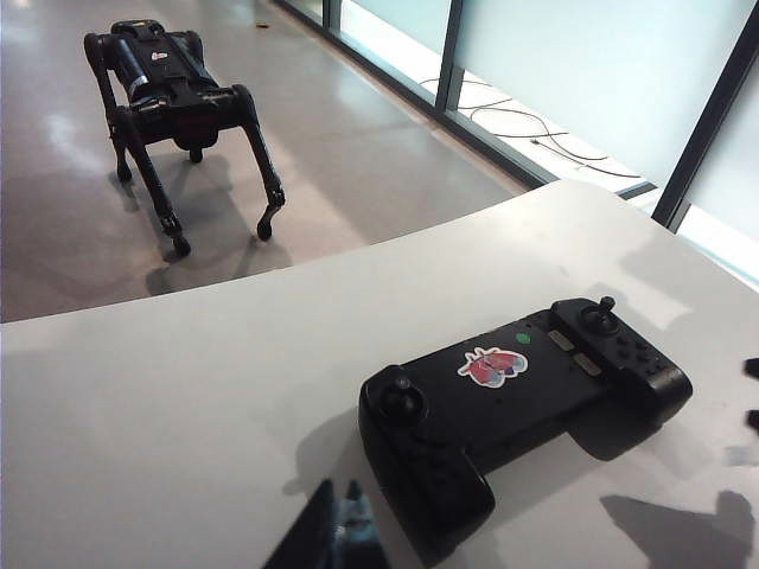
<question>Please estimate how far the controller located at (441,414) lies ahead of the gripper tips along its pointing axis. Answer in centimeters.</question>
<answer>18.8 centimeters</answer>
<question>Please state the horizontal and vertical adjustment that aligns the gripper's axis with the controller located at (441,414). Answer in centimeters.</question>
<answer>Right by 3.9 centimeters, down by 15.1 centimeters</answer>
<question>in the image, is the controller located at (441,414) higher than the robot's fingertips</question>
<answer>Yes</answer>
